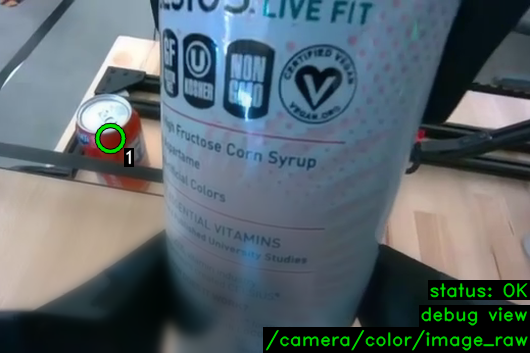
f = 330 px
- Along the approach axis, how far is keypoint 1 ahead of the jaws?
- About 22.1 centimeters.
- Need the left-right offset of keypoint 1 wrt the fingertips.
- Left 12.7 centimeters.
